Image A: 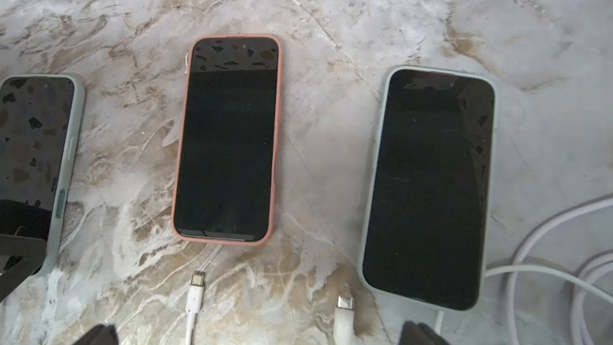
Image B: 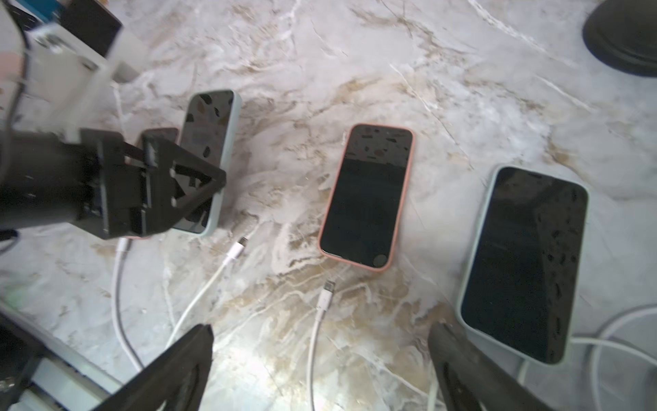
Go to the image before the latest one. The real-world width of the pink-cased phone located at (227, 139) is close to 7.4 cm.
